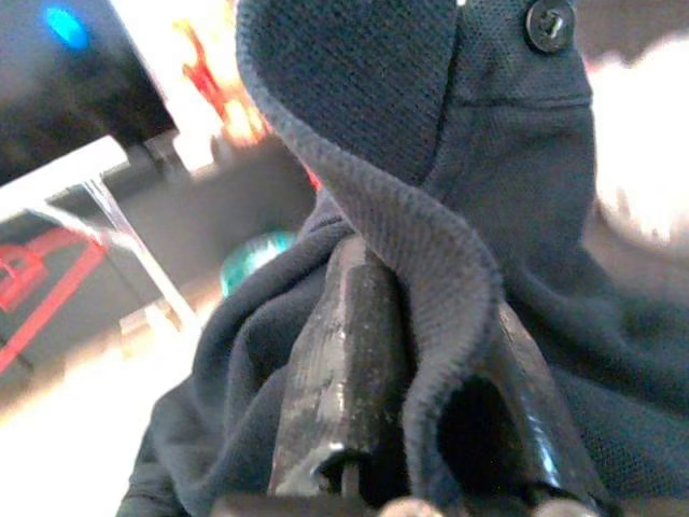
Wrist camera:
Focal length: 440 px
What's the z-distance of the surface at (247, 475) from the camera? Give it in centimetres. Its depth is about 8.5 cm.
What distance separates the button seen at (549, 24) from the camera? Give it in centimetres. I'd say 7.8 cm.
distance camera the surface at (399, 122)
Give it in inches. 3.0 in from the camera.
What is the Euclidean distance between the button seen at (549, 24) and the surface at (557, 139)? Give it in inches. Roughly 0.8 in.
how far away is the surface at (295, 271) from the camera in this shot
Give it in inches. It's roughly 4.0 in from the lens.
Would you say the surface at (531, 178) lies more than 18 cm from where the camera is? No
